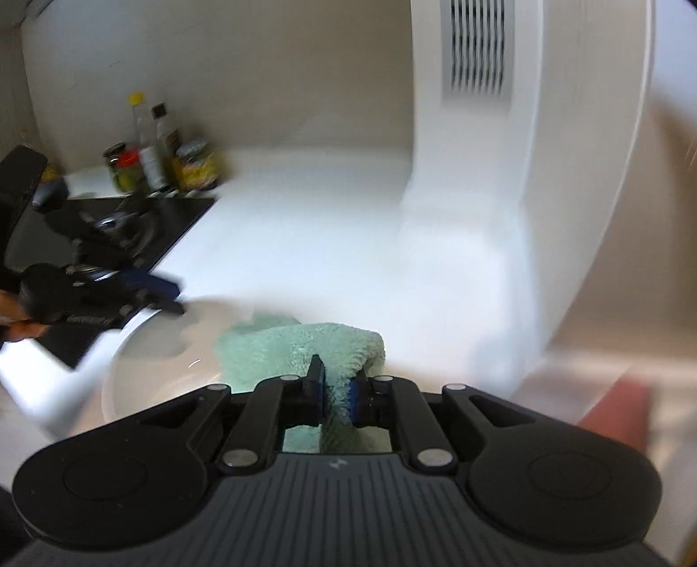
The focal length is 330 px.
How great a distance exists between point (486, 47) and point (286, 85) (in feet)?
1.17

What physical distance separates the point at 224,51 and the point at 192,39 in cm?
8.4

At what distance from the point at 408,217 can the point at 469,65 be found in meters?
0.22

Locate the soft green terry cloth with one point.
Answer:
[301,350]

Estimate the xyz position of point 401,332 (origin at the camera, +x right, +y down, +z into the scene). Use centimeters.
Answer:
(4.7, 4.4, 29.1)

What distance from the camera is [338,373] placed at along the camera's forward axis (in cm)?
11.5

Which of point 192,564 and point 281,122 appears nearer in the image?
point 192,564

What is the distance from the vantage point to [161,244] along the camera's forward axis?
43.9cm

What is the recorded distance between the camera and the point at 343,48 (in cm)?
44.7

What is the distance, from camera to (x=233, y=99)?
21.60 inches

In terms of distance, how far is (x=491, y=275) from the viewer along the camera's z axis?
13.44 inches

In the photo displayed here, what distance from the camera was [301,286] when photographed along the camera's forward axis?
1.133ft

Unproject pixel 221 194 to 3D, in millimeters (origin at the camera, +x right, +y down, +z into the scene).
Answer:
(-226, -160, 546)

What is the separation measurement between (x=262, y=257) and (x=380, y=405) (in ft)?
1.05

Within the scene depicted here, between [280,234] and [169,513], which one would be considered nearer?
[169,513]

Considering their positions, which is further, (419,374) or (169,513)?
(419,374)

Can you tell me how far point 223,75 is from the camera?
20.38 inches

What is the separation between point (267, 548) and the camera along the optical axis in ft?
0.11
